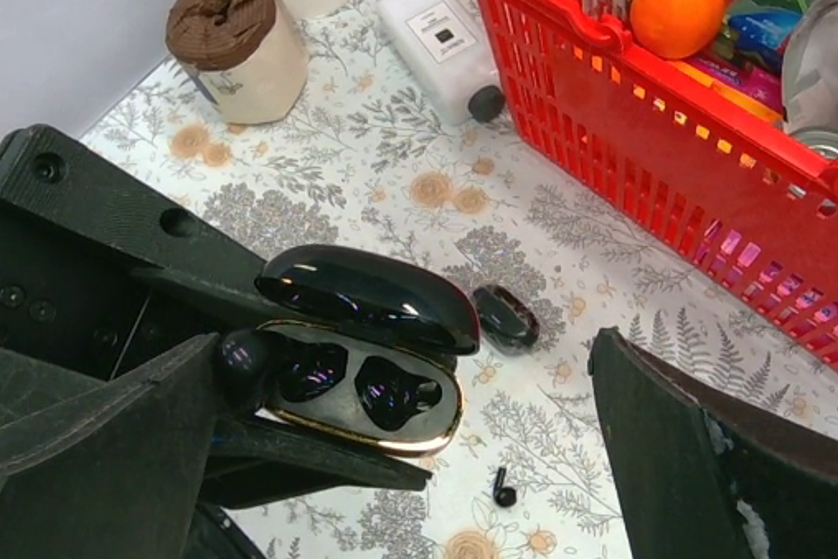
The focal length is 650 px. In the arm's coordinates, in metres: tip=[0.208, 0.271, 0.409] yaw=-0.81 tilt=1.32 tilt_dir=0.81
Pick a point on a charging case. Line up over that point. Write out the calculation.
Charging case: at (380, 416)
Going straight down, the gripper lands at: (408, 349)
Gap right in the image ≈ -0.007 m
Gap up in the image ≈ -0.014 m
Image right, in the arm's axes = (cos(yaw), sin(yaw)) = (cos(-0.81), sin(-0.81)) = (0.689, -0.724)
Image up, in the arm's axes = (-sin(yaw), cos(yaw)) = (0.724, 0.689)
Move = gap right × image right + gap up × image up = -0.007 × (0.689, -0.724) + (-0.014) × (0.724, 0.689) = (-0.015, -0.005) m
Goal = tip + move = (0.208, 0.271) + (-0.015, -0.005) = (0.193, 0.266) m
Distance to move = √((-0.015)² + (-0.005)²) = 0.016 m
Lined up already (within 0.02 m)? 0.016 < 0.02, so yes
